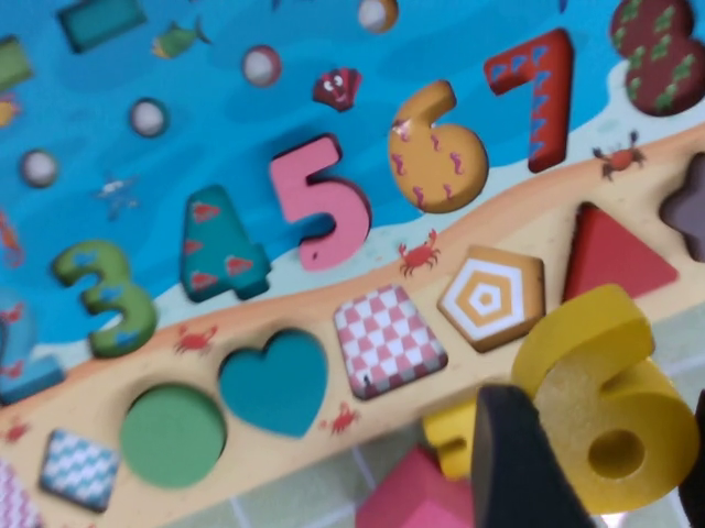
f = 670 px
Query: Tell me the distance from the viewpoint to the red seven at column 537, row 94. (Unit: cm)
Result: roughly 20.3 cm
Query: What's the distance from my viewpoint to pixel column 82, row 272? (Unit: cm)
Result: roughly 21.4 cm
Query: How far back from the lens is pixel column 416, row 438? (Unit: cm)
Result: roughly 23.0 cm
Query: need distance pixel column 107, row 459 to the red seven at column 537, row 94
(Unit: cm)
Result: roughly 18.5 cm
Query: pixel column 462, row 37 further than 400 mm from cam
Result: no
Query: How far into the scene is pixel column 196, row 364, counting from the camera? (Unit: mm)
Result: roughly 223 mm
